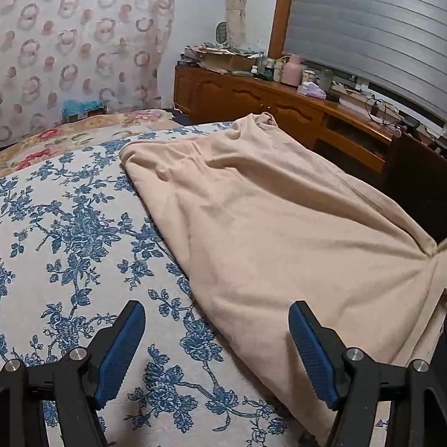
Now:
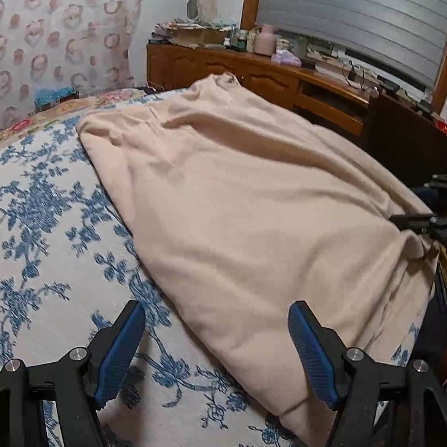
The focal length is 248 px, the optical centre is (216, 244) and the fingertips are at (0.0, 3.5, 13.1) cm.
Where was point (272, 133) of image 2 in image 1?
[310, 181]
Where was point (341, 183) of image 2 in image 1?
[373, 234]
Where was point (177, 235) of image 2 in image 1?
[230, 278]
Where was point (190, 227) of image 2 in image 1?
[241, 271]
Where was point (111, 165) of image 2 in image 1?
[160, 200]
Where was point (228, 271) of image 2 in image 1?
[277, 315]
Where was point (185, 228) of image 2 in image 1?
[237, 272]
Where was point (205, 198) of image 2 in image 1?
[253, 244]
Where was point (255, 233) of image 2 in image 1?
[296, 277]
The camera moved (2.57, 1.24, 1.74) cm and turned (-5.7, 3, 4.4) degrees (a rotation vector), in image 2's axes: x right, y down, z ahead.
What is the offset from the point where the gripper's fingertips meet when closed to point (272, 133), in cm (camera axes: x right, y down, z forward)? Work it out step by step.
In image 1: (310, 181)
Lens distortion: too large to triangulate
Depth by eye ≈ 22.8 cm
Right of the camera ≈ 5.7 cm
Down from the camera ≈ -11.3 cm
From the fingertips = (right, down, depth) - fingertips = (5.7, -11.3, 22.8) - (0.0, 3.5, 13.1) = (5.7, -14.8, 9.7) cm
Would the fingertips close on that exact spot? no
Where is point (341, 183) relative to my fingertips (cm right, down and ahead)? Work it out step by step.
In image 1: (373, 234)
Lens distortion: too large to triangulate
Depth by eye ≈ 21.3 cm
Right of the camera ≈ 12.1 cm
Down from the camera ≈ -5.9 cm
From the fingertips = (right, down, depth) - fingertips = (12.1, -5.9, 21.3) - (0.0, 3.5, 13.1) = (12.1, -9.4, 8.2) cm
Would the fingertips close on that exact spot? no
